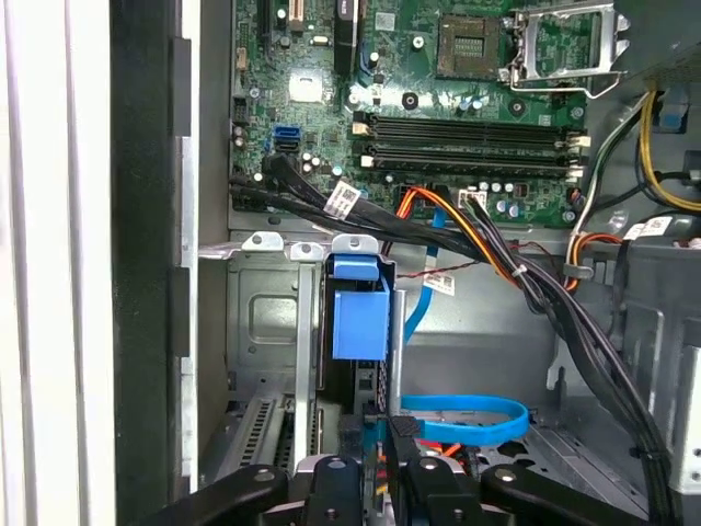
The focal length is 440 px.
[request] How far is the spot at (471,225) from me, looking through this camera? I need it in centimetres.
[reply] Looking through the camera, the spot at (471,225) is about 25.6 cm away.
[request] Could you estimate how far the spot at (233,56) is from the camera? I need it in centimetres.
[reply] Measured from the camera, the spot at (233,56) is 28.9 cm away.
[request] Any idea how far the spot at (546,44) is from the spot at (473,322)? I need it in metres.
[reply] Measured in 3D, the distance from the spot at (546,44) to the spot at (473,322) is 0.205 m.
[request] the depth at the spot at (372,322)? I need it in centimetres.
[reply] In this image, the depth of the spot at (372,322) is roughly 16.7 cm.
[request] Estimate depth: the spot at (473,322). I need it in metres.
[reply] The range from the camera to the spot at (473,322) is 0.334 m.
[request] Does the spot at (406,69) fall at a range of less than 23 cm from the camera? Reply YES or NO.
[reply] NO
